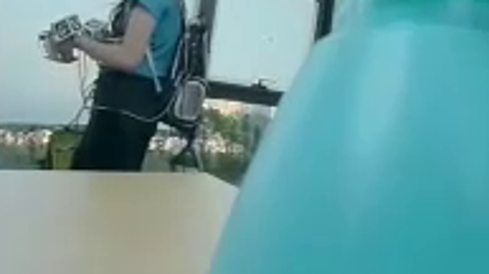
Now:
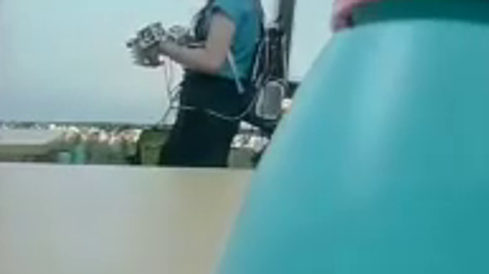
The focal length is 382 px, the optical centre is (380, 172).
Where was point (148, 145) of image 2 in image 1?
[59, 148]
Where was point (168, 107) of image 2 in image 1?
[81, 107]
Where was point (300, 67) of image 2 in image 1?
[221, 66]
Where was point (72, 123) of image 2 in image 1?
out of view
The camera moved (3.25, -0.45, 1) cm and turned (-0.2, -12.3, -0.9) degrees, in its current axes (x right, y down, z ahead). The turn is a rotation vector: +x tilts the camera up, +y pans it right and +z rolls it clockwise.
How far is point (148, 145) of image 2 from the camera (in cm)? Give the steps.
Match in image 1: (59, 148)
Lens distortion: too large to triangulate
Estimated depth ≈ 177.8 cm
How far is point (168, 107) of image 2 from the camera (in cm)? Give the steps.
Match in image 1: (81, 107)
Lens distortion: too large to triangulate
Estimated depth ≈ 204.4 cm
